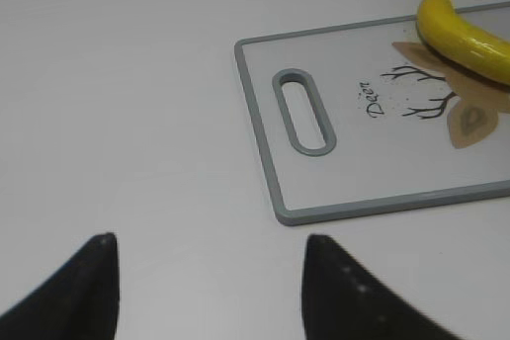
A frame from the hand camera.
Prompt: whats the distance gripper tips -> the board at (256, 117)
(in cm) Tell me briefly.
Response: Distance is 33.2 centimetres.

